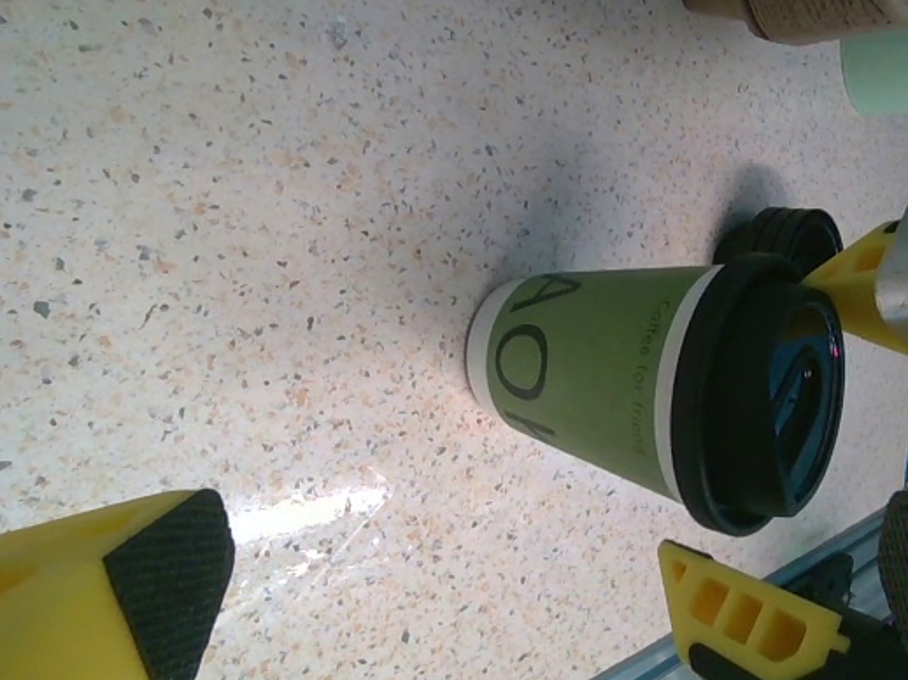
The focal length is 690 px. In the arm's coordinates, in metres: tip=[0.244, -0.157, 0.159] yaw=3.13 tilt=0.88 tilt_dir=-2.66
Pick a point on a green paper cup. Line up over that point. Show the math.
Green paper cup: at (691, 382)
Going straight down, the gripper lands at: (181, 359)
Offset right in the image ~ 0.095 m
Offset up in the image ~ -0.004 m
Image right, in the arm's axes = (cos(yaw), sin(yaw)) = (cos(3.13), sin(3.13)) = (-1.000, 0.012)
Image up, in the arm's axes = (-sin(yaw), cos(yaw)) = (-0.012, -1.000)
Move = offset right * image right + offset up * image up = 0.095 * (-1.000, 0.012) + (-0.004) * (-0.012, -1.000) = (-0.095, 0.005) m
Target = tip + move = (0.244, -0.157) + (-0.095, 0.005) = (0.149, -0.152) m
Length of the move = sqrt((-0.095)**2 + 0.005**2) = 0.095 m
Already lined up (within 0.02 m)? 0.095 >= 0.02, so no
